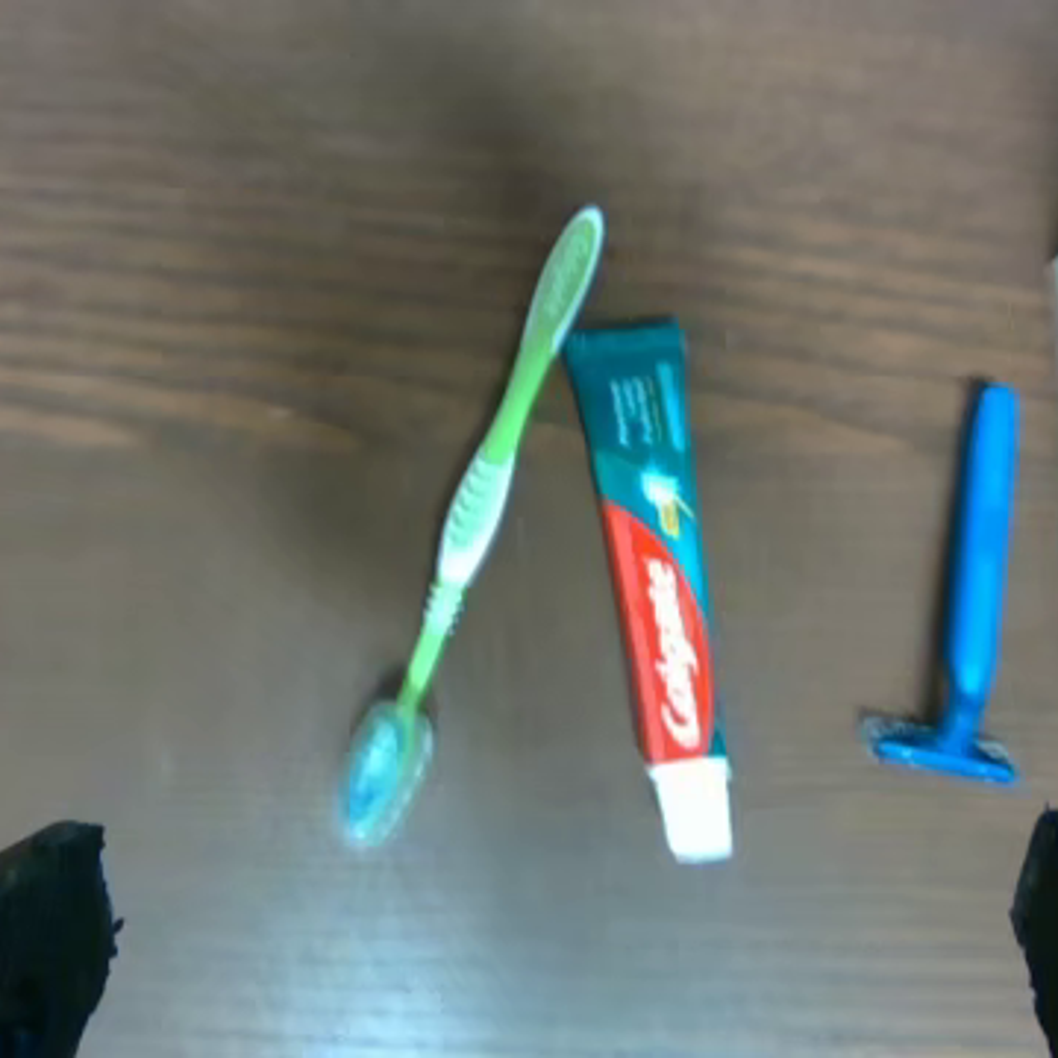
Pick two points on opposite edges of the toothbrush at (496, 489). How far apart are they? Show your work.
Real span ≈ 18.8 cm
Opposite edges: (353, 844), (604, 223)
Span in pixels = √((604 − 353)² + (844 − 223)²) = 670 px
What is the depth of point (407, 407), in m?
0.273
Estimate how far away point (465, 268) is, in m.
0.280
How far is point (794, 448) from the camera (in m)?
0.281
